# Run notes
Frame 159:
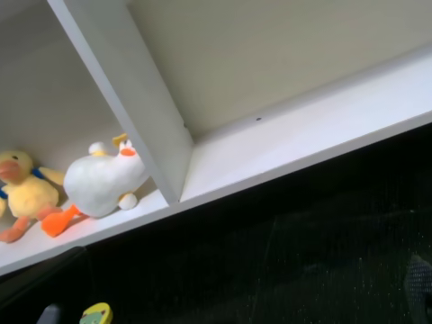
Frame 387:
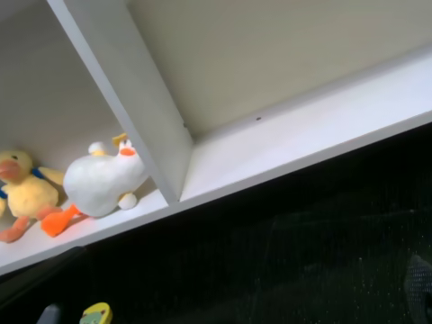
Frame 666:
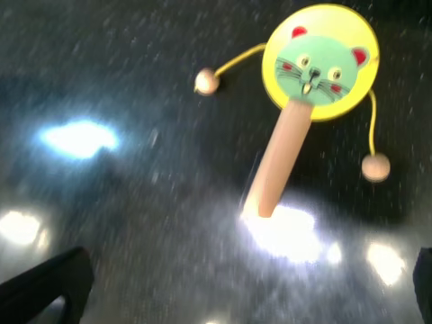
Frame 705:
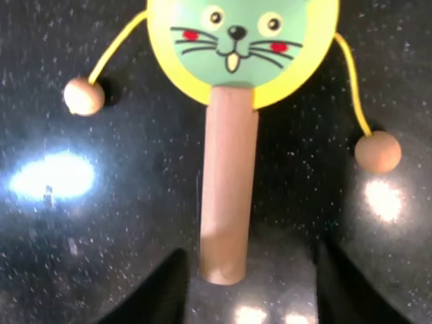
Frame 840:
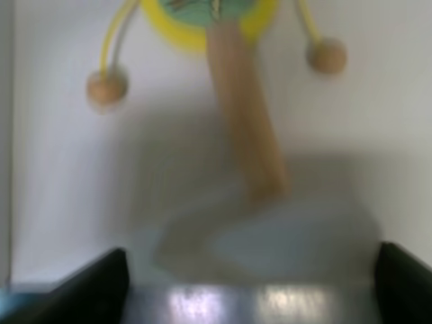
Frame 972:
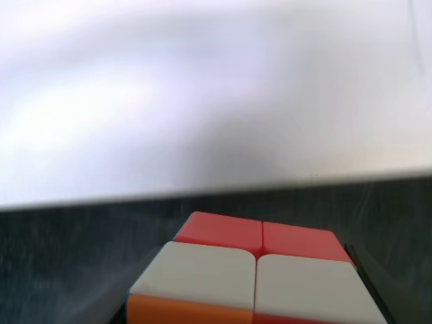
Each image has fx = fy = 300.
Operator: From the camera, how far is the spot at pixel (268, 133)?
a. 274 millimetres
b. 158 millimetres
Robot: b.
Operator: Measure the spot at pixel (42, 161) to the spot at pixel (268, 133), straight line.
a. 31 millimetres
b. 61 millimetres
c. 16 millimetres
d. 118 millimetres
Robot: d.
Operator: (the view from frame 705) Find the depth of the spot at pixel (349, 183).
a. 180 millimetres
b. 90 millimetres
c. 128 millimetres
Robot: b.
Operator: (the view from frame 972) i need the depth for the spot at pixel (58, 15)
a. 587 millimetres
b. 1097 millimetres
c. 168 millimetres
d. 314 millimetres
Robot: c.
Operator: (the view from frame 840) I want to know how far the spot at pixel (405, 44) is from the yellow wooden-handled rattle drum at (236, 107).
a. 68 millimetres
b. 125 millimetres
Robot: a.
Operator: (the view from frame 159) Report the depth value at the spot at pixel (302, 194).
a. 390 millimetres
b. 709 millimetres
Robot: a.
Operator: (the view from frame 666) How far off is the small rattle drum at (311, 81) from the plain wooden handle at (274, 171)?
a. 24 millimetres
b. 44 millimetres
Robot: b.
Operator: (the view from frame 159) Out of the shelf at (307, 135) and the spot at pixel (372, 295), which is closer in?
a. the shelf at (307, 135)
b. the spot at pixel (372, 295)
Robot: b.
